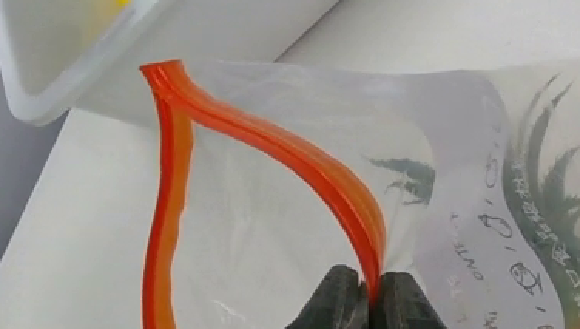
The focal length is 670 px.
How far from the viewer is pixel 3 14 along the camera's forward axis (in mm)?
544

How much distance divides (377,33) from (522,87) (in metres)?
0.13

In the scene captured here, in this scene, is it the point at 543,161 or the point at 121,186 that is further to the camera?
the point at 121,186

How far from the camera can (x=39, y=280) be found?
26.47 inches

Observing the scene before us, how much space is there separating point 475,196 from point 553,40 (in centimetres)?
11.7

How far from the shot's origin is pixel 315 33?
53.8cm

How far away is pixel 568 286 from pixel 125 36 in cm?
30.5

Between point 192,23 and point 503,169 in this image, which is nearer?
point 503,169

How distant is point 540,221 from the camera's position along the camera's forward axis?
1.161 feet

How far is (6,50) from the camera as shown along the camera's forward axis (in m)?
0.52

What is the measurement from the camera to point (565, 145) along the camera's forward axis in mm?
369

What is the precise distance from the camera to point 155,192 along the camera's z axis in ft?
1.98

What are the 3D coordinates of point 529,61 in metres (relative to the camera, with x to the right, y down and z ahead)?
(0.154, -0.066, 0.414)

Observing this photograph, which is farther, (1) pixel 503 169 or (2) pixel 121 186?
(2) pixel 121 186

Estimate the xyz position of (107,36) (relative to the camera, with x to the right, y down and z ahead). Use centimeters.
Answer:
(-11.4, -8.1, 44.7)

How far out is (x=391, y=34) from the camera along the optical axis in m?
0.49

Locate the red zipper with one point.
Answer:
(267,142)

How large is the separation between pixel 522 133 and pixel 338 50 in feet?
0.58
